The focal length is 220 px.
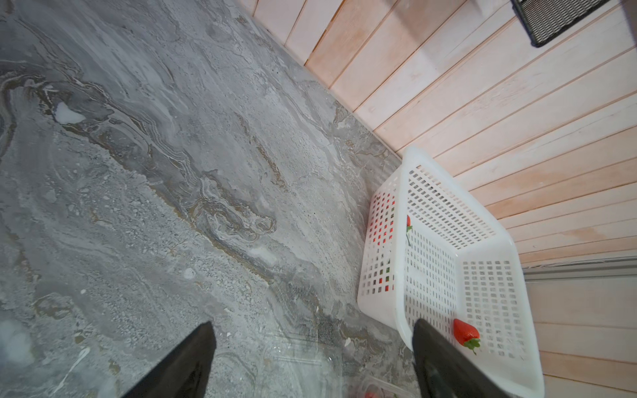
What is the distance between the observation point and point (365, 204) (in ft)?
1.30

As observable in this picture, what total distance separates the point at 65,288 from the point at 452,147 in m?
0.62

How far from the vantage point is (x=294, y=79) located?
394 millimetres

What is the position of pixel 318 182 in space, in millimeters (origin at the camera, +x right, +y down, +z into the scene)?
(9, -31, 354)

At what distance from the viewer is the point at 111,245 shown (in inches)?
7.86

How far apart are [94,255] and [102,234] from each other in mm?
17

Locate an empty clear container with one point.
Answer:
(302, 347)

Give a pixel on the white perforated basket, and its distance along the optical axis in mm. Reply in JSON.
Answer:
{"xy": [430, 179], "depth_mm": 368}

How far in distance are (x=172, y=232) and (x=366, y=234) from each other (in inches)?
10.61

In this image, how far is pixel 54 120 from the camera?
20.4 centimetres

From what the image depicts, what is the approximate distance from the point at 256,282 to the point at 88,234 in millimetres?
157

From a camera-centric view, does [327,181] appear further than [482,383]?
Yes

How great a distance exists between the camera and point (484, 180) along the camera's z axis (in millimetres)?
526

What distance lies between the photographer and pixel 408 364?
0.34 meters

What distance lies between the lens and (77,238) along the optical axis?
0.19 meters

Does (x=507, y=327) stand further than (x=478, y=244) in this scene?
No

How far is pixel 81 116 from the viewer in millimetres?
216

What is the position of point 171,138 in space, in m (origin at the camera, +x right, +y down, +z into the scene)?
(-0.161, -0.069, 0.254)

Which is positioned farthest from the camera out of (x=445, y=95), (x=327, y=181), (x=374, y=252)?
(x=445, y=95)
